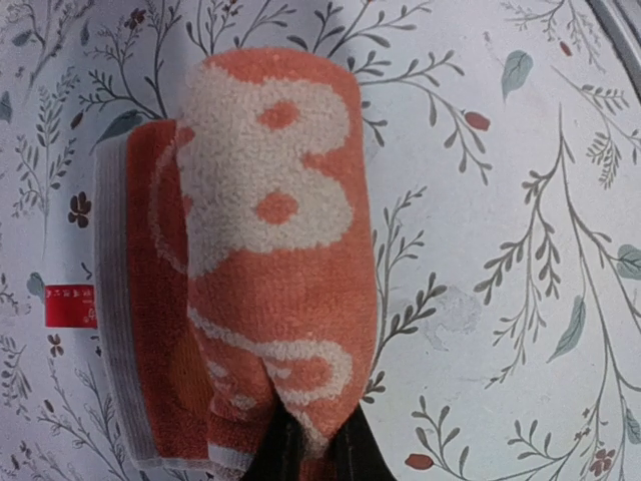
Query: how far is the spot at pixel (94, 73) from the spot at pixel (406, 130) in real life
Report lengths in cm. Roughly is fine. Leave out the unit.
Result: 16
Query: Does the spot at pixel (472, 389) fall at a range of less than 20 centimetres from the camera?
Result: yes
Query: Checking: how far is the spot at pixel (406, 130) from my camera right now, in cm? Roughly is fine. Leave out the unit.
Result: 12
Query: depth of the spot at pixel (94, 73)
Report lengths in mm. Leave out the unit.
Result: 138
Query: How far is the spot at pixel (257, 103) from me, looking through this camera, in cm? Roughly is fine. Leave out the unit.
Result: 7
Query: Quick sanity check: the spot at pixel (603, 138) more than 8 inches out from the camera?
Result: no
